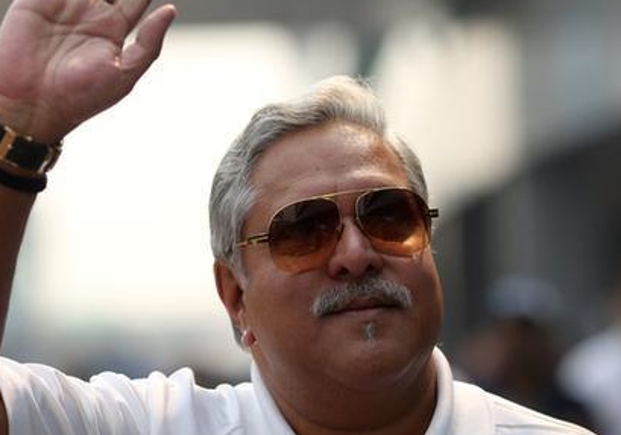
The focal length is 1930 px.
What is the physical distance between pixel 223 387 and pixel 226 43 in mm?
20465

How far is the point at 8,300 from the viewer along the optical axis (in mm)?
2810

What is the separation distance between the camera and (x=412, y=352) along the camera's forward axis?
313 centimetres

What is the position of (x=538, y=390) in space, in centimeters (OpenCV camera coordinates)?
(95, 72, 799)

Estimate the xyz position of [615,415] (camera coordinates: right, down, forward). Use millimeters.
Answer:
(1526, 991, 9570)

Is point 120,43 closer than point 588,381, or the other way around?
point 120,43

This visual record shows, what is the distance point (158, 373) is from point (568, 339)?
19.3 meters

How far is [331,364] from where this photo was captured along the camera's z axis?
3133 mm

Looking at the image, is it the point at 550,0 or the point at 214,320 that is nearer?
the point at 550,0

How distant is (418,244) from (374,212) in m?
0.09

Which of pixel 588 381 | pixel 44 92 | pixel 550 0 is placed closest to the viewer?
pixel 44 92

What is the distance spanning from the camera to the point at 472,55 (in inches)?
979

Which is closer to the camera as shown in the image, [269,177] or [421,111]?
[269,177]

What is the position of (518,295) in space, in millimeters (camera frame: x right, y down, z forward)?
(924, 347, 8538)

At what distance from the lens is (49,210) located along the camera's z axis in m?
48.0

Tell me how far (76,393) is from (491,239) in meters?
25.3

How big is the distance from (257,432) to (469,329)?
2653 centimetres

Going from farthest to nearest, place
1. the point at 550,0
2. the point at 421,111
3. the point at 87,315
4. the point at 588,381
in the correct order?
the point at 87,315 → the point at 421,111 → the point at 550,0 → the point at 588,381

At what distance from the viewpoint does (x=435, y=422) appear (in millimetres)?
3198

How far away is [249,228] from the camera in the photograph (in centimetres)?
328

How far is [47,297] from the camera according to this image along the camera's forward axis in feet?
192

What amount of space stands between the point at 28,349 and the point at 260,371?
144ft

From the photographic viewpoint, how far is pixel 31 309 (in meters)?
50.8
